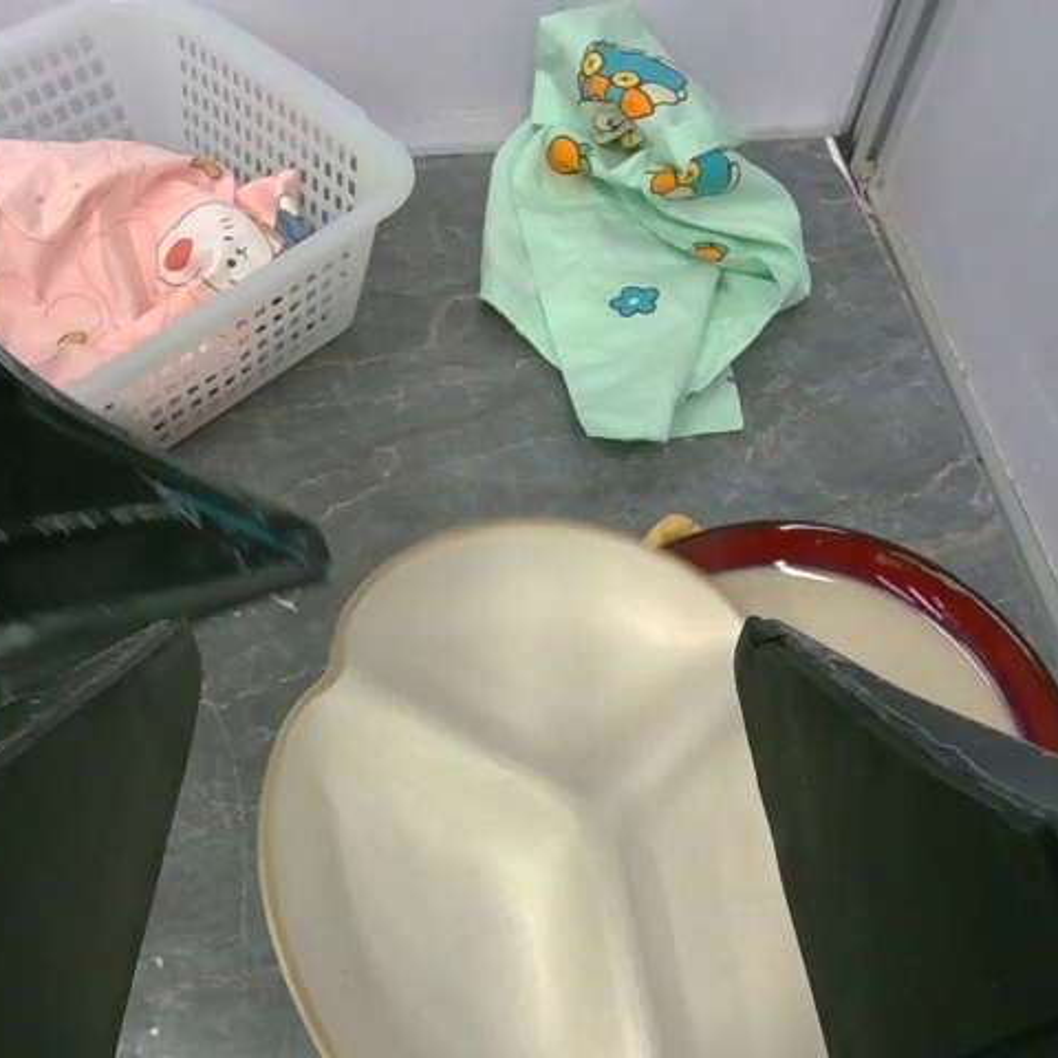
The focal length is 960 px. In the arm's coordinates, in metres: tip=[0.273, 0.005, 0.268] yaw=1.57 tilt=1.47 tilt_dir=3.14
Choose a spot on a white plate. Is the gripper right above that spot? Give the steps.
White plate: at (523, 876)
Spot straight below the gripper: (481, 891)
Gap right in the picture ≈ 0.013 m
Gap up in the picture ≈ 0.005 m
Picture right, in the arm's axes = (cos(yaw), sin(yaw)) = (cos(1.57), sin(1.57)) = (0.001, 1.000)
Picture up, in the arm's axes = (-sin(yaw), cos(yaw)) = (-1.000, 0.001)
Move = gap right * picture right + gap up * picture up = 0.013 * (0.001, 1.000) + 0.005 * (-1.000, 0.001) = (-0.005, 0.013) m
Goal = tip + move = (0.273, 0.005) + (-0.005, 0.013) = (0.268, 0.018) m
Distance to move = sqrt((-0.005)^2 + 0.013^2) = 0.014 m
Lined up (within 0.02 m)? 0.014 < 0.02, so yes
